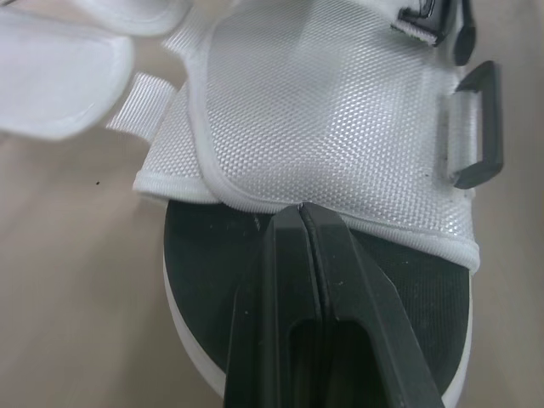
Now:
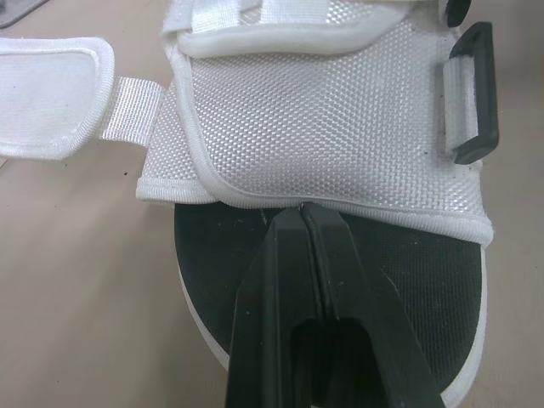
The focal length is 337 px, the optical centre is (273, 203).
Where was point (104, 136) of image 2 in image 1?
moved
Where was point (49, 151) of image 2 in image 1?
moved
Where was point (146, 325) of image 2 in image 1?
[114, 347]
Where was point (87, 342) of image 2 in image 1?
[48, 367]
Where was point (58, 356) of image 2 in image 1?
[13, 384]
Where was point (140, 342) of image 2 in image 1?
[108, 365]
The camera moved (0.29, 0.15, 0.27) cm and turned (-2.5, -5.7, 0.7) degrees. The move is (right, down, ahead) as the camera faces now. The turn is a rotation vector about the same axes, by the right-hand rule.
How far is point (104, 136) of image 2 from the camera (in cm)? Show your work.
Match in image 1: it moved, so can't triangulate
Estimated depth ≈ 11.3 cm
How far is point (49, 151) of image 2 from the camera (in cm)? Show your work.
Match in image 1: it moved, so can't triangulate
Estimated depth ≈ 11.1 cm
